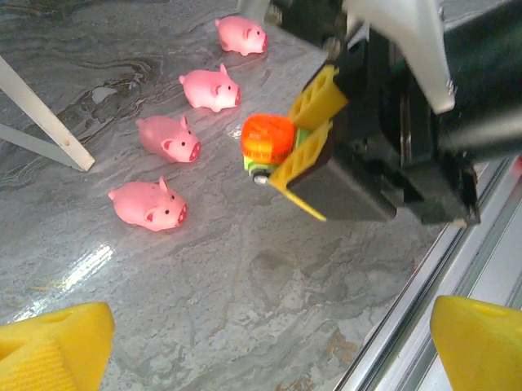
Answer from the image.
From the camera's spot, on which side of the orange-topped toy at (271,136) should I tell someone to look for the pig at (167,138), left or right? left
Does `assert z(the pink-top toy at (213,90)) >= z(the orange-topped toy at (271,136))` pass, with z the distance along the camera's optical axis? yes
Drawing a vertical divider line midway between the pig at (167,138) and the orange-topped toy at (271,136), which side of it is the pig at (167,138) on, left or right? left
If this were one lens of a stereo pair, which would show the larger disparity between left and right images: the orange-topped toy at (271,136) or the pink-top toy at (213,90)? the orange-topped toy
